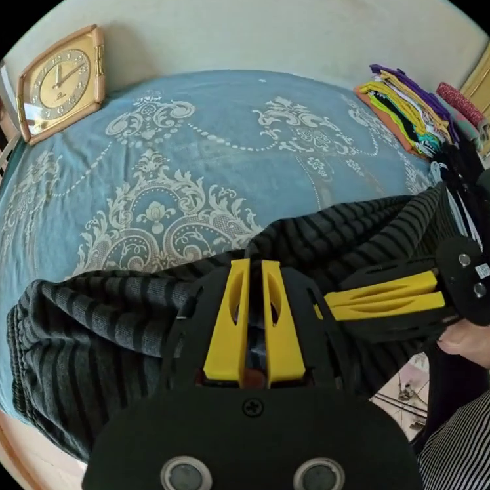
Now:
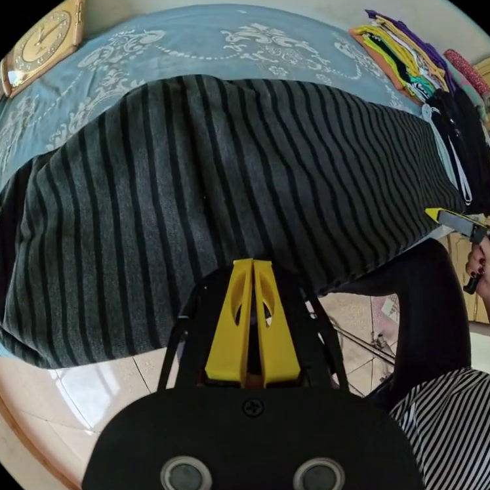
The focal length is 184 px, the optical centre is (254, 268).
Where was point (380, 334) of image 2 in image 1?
[408, 385]
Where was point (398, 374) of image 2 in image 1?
[429, 426]
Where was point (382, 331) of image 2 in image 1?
[409, 381]
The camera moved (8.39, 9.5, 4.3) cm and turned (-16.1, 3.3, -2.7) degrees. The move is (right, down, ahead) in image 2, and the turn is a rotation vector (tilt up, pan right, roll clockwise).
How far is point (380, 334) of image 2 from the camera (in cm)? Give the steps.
In image 1: (408, 385)
Lens distortion: too large to triangulate
Depth by eye ≈ 100.3 cm
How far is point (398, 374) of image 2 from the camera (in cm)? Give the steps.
In image 1: (429, 426)
Lens distortion: too large to triangulate
Depth by eye ≈ 30.5 cm
